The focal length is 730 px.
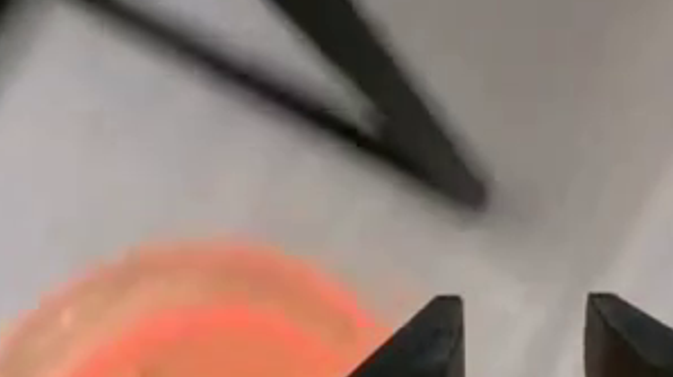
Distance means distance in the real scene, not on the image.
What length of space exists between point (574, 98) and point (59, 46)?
20.1 cm

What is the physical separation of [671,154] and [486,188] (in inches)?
2.12

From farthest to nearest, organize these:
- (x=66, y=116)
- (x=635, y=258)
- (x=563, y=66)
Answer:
(x=66, y=116), (x=563, y=66), (x=635, y=258)

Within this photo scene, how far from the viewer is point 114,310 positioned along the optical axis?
24.6cm

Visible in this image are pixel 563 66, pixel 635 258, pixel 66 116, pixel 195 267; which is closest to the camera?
pixel 635 258

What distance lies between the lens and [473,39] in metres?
0.230

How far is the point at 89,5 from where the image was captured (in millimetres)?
305

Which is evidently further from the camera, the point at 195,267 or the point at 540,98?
the point at 195,267

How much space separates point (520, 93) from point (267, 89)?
0.088 m

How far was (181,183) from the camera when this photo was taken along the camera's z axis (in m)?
0.259

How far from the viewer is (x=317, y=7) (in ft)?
0.371

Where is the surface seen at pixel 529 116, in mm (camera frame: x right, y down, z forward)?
(58, -22, 214)

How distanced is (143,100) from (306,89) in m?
0.064

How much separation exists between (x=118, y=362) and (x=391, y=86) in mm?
150

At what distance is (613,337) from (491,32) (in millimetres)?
157

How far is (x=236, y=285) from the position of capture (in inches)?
9.26

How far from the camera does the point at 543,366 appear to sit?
19.0cm

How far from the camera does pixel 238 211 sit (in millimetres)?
246

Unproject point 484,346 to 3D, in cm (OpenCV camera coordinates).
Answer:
(4.1, 4.4, 19.8)

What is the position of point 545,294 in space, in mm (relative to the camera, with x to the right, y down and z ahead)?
(58, 29, 195)

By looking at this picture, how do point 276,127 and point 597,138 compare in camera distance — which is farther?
point 276,127

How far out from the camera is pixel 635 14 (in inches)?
8.23

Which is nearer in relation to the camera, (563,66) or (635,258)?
(635,258)
